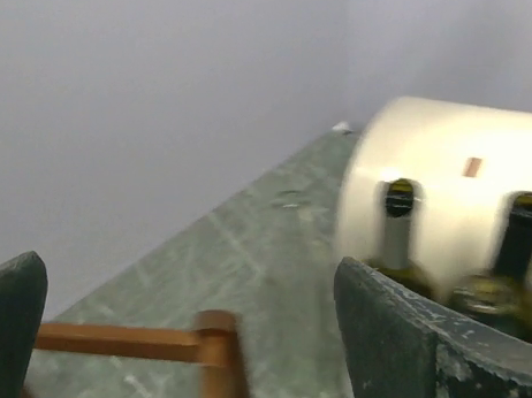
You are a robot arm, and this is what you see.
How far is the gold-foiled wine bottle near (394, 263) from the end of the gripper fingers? 28.1 centimetres in a straight line.
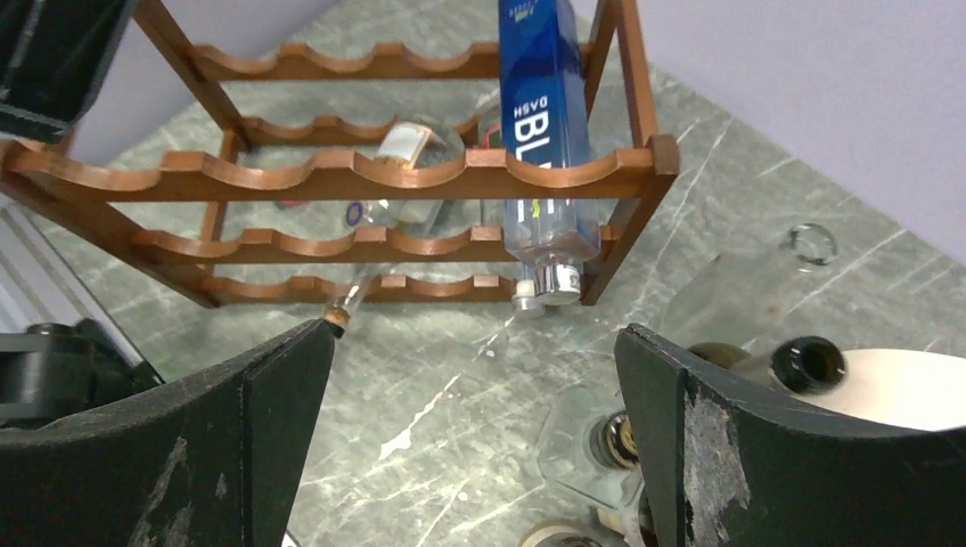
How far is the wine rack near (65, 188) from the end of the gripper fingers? 33.1 centimetres in a straight line.
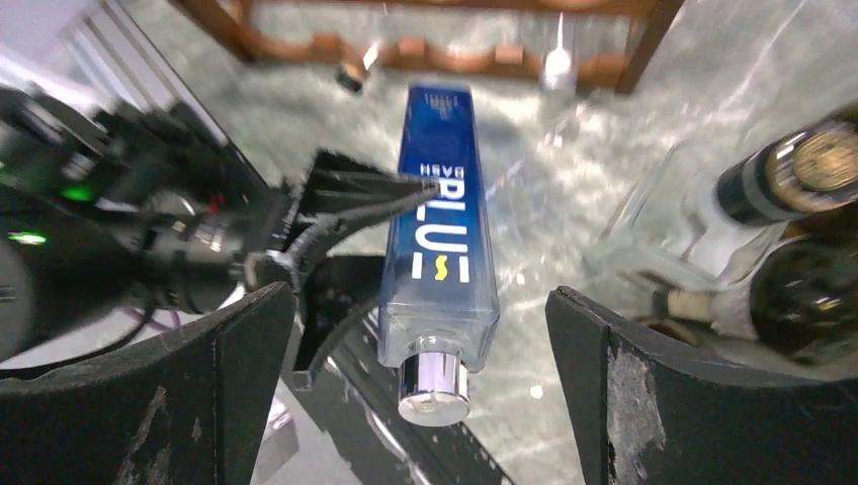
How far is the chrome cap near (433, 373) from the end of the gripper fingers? 6.8 centimetres in a straight line.
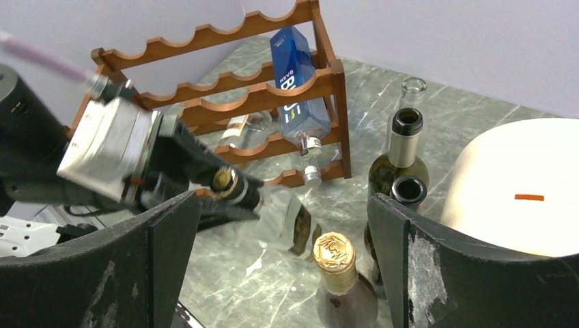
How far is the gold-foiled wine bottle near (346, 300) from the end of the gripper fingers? 15.6 centimetres in a straight line.
